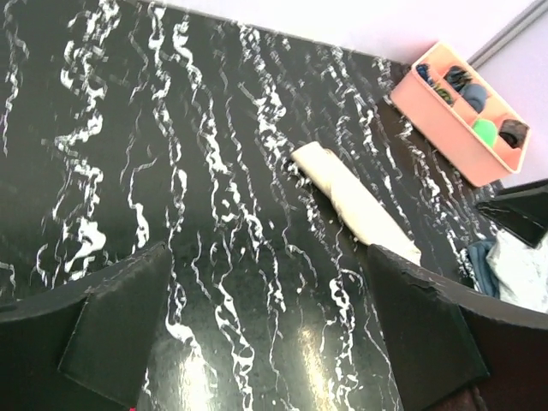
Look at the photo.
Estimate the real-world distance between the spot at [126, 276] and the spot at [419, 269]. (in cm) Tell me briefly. About 9.5 cm apart.
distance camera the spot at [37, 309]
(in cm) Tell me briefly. Close to 7.3 cm.
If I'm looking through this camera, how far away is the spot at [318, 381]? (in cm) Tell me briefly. Estimated at 39.6 cm.
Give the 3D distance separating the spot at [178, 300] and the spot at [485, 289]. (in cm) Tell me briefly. Close to 52.7 cm.
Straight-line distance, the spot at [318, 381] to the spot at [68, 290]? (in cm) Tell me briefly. Roughly 37.4 cm in a straight line.
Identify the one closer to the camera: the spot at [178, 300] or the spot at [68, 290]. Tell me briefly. the spot at [68, 290]
